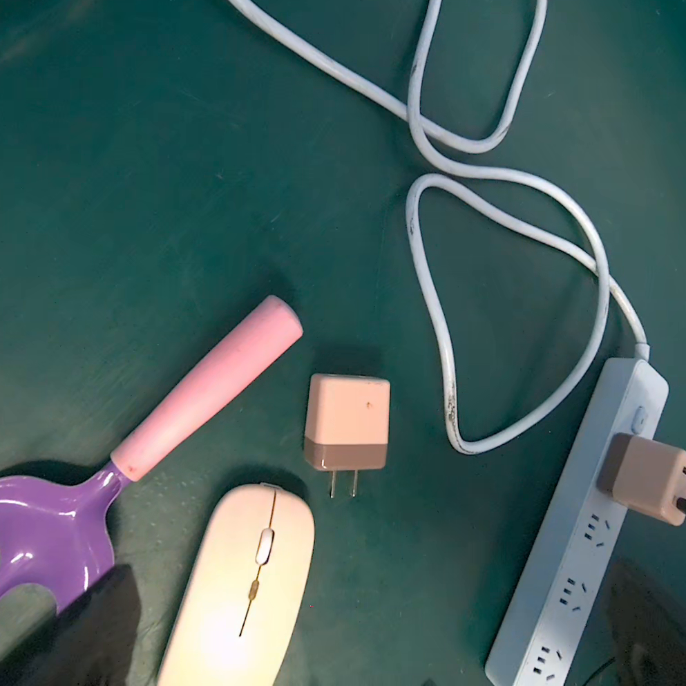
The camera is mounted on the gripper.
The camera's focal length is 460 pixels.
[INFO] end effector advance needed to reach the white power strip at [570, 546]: 5.4 in
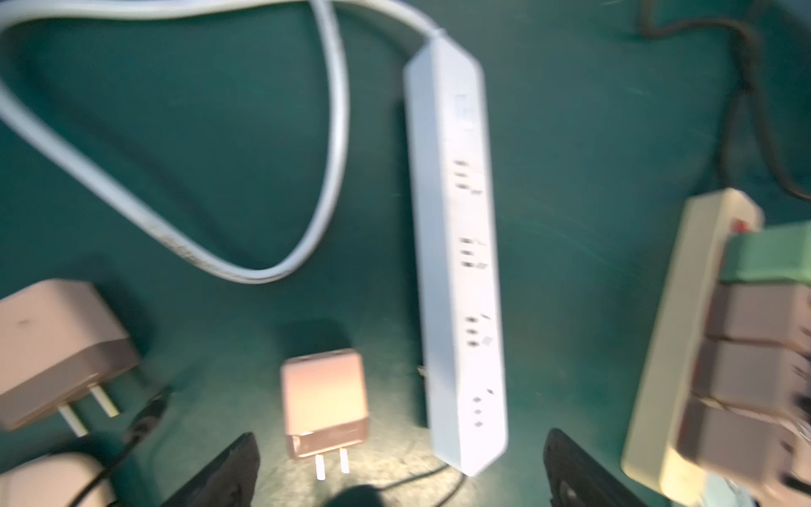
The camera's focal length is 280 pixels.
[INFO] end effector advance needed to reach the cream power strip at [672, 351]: 4.6 in
